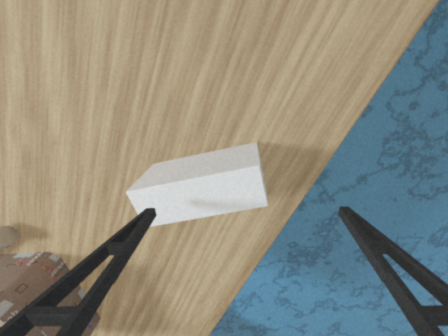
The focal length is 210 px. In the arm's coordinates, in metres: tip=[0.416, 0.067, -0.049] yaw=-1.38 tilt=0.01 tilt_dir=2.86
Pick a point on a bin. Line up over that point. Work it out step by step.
Bin: pixel (20, 288)
Spot straight below the gripper: (247, 199)
Offset right in the image ≈ -0.187 m
Offset up in the image ≈ -0.090 m
Image right, in the arm's axes = (cos(yaw), sin(yaw)) = (cos(-1.38), sin(-1.38)) = (0.190, -0.982)
Image up, in the arm's axes = (-sin(yaw), cos(yaw)) = (0.982, 0.190)
Move = offset right × image right + offset up × image up = -0.187 × (0.190, -0.982) + (-0.090) × (0.982, 0.190) = (-0.124, 0.167) m
New position = tip + move = (0.416, 0.067) + (-0.124, 0.167) = (0.292, 0.234) m
Distance to move = √((-0.124)² + 0.167²) = 0.208 m
Lined up to begin with (within 0.02 m)? 0.208 ≥ 0.02, so no
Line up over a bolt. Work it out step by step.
Bolt: pixel (1, 238)
Spot straight below the gripper: (247, 199)
Offset right in the image ≈ -0.211 m
Offset up in the image ≈ -0.058 m
Image right, in the arm's axes = (cos(yaw), sin(yaw)) = (cos(-1.38), sin(-1.38)) = (0.190, -0.982)
Image up, in the arm's axes = (-sin(yaw), cos(yaw)) = (0.982, 0.190)
Move = offset right × image right + offset up × image up = -0.211 × (0.190, -0.982) + (-0.058) × (0.982, 0.190) = (-0.097, 0.196) m
New position = tip + move = (0.416, 0.067) + (-0.097, 0.196) = (0.319, 0.263) m
Distance to move = √((-0.097)² + 0.196²) = 0.219 m
Lined up to begin with (within 0.02 m)? 0.219 ≥ 0.02, so no
